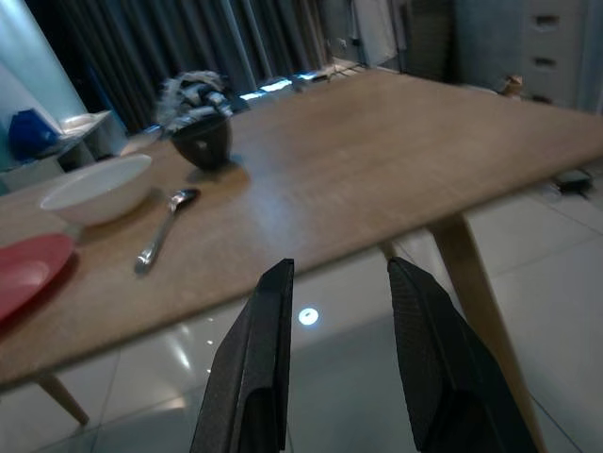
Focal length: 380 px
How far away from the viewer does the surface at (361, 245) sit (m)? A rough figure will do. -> The depth of the surface at (361, 245) is 0.30 meters.
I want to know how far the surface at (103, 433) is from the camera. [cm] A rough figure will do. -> The range from the camera to the surface at (103, 433) is 110 centimeters.
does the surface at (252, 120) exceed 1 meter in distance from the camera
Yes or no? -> No.
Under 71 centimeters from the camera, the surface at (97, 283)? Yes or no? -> Yes.
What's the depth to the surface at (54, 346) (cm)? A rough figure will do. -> In this image, the depth of the surface at (54, 346) is roughly 31 centimeters.
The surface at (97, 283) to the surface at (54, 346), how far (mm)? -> A string stretched from the surface at (97, 283) to the surface at (54, 346) would measure 78 millimeters.
